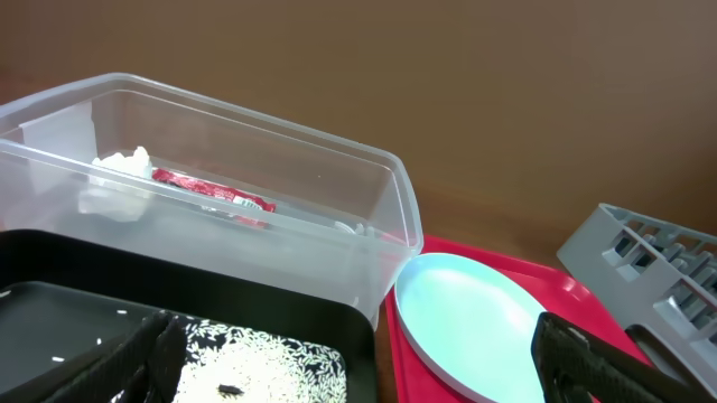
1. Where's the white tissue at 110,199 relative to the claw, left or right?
From what I can see, left.
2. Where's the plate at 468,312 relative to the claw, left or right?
From what I can see, right.
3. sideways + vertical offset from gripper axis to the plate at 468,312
In the end effector's frame, pointing the fingers straight at the plate at 468,312 calls for a shift of 11.4 centimetres right and 19.7 centimetres down.
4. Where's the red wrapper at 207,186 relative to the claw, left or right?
From what I can see, left.
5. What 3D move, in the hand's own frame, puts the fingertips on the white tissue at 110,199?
It's 16.6 centimetres left, 3.2 centimetres down and 14.5 centimetres forward.
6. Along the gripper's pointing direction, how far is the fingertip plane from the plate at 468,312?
About 21.8 centimetres.
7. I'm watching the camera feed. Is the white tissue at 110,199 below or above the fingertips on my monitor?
The white tissue at 110,199 appears above the fingertips in the frame.
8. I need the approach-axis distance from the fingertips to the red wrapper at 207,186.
About 30.2 centimetres.
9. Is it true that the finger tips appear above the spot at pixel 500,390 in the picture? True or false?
True.
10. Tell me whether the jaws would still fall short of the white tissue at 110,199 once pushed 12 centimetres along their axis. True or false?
true
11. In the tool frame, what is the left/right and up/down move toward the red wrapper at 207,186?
Aligning the claw with the red wrapper at 207,186 in the gripper frame takes 17.0 centimetres left and 9.1 centimetres down.
